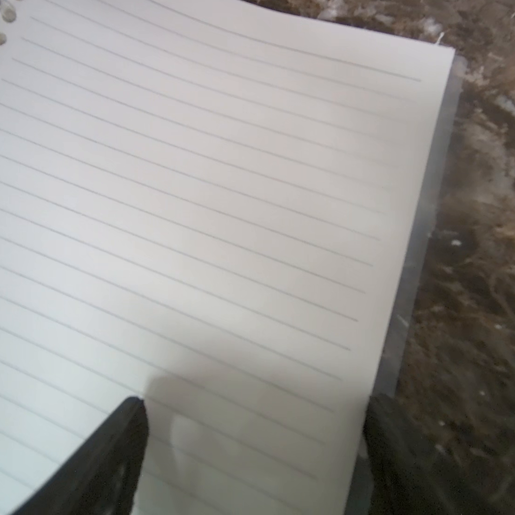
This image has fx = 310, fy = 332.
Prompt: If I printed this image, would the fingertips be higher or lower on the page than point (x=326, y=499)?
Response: higher

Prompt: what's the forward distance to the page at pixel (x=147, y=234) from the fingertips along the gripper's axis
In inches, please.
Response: around 1.3 inches

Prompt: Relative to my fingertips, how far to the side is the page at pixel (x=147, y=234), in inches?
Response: left: 1.5 inches

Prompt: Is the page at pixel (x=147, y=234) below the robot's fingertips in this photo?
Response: no

